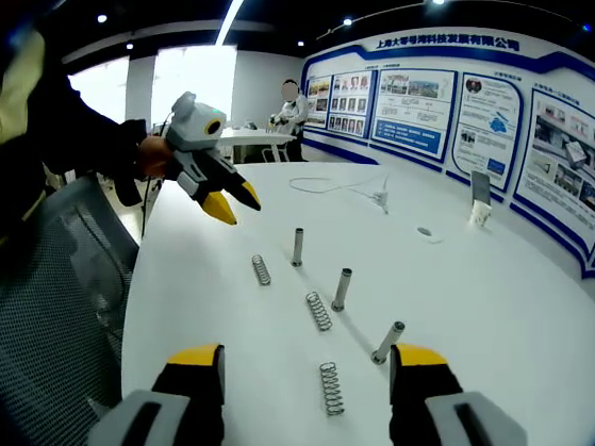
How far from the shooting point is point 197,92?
3.56 metres

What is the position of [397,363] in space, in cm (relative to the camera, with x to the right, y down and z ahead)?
(4.3, 6.0, 7.6)

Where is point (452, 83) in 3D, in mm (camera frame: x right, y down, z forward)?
(1510, -1451, 1515)

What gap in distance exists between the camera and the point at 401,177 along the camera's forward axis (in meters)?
1.04

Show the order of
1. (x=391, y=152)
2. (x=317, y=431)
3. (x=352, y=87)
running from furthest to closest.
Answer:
(x=352, y=87), (x=391, y=152), (x=317, y=431)

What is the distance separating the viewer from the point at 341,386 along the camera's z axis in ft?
0.53

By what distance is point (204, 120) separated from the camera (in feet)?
0.84

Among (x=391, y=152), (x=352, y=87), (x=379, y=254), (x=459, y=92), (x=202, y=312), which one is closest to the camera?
(x=202, y=312)

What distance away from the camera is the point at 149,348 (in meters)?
0.17

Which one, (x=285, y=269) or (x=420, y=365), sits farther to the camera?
(x=285, y=269)

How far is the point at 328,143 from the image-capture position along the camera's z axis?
12.384 ft

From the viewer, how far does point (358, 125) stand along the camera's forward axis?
3.00 meters

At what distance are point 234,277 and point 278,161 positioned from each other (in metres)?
2.19

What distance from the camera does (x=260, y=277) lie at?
29.1cm

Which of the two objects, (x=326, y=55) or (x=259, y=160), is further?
(x=326, y=55)

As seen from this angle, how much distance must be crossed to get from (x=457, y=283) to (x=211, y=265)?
1.334ft

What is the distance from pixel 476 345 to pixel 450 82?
2.46 metres

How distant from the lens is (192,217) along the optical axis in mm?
440

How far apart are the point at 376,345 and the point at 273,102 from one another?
16.116ft

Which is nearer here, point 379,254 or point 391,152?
point 379,254

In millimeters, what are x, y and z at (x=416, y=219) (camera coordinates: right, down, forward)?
(319, -13, 543)

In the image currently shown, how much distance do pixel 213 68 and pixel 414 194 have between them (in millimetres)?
4561

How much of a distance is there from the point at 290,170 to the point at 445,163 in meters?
1.89
